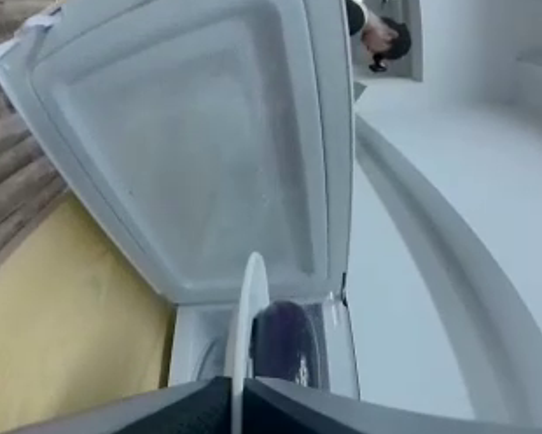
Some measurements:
Seen from the camera, pixel column 104, row 77 lies at a depth of 16 cm.
From pixel column 104, row 77 to pixel column 104, row 23 it is 4 cm.
As far as I can tell, pixel column 280, row 167 is 21 cm from the camera.
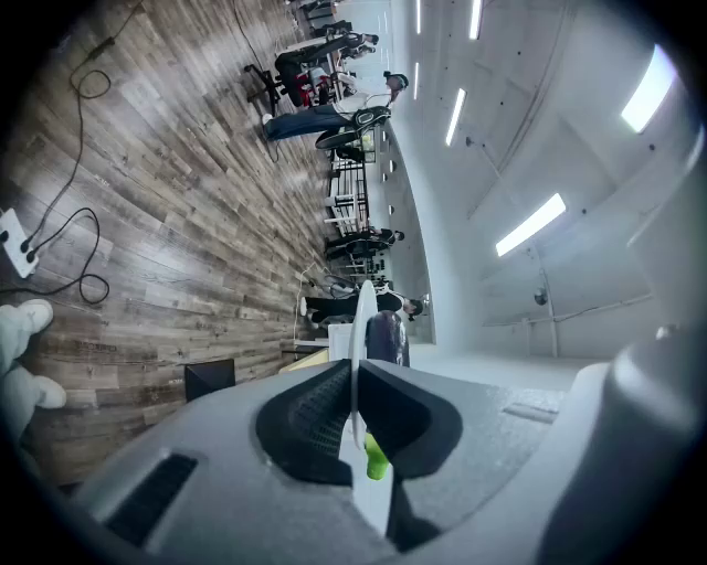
Seen from the camera, pixel column 271, row 183 lies at a depth of 163 cm.
From pixel column 306, row 215 to pixel column 264, row 164 it is 123 cm.
As far as I can tell, pixel column 386, row 161 is 501 cm from the camera.
